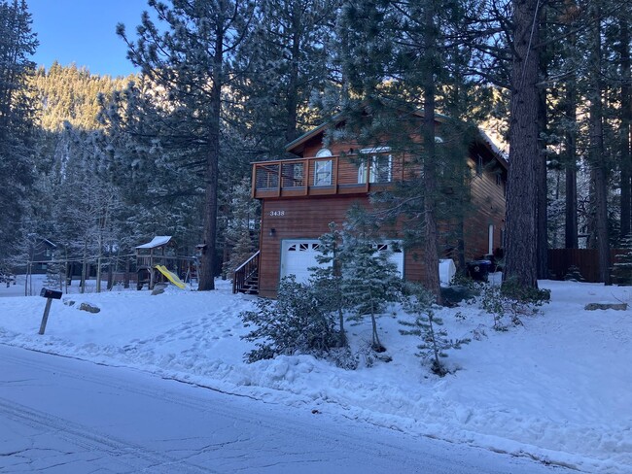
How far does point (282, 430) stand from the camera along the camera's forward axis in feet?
18.2

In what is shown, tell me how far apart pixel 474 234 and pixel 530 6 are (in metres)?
7.09

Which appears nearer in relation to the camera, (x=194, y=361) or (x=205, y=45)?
(x=194, y=361)

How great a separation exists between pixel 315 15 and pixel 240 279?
11461 millimetres

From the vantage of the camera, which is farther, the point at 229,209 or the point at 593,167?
the point at 229,209

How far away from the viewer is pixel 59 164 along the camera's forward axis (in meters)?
61.9

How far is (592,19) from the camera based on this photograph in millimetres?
11117

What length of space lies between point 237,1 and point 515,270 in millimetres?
14251

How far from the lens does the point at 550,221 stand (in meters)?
32.1

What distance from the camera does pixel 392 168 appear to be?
13.6 metres

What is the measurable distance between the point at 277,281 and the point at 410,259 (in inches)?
201

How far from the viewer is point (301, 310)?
962 centimetres

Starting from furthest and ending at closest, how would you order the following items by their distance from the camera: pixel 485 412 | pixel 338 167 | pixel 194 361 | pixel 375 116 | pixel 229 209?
1. pixel 229 209
2. pixel 338 167
3. pixel 375 116
4. pixel 194 361
5. pixel 485 412

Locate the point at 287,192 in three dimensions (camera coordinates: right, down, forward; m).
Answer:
(-1.05, -1.62, 17.97)

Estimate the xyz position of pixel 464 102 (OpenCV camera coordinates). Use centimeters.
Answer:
(353, -320, 1166)

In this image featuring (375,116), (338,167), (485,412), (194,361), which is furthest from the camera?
(338,167)

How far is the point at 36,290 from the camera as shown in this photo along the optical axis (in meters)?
38.8

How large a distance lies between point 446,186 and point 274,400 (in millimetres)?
7370

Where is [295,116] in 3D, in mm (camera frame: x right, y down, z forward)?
(-946, -5479, 22172)

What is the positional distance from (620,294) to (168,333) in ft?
38.5

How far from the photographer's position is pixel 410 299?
1105 centimetres

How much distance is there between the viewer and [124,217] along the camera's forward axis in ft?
137

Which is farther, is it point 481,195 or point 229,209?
point 229,209
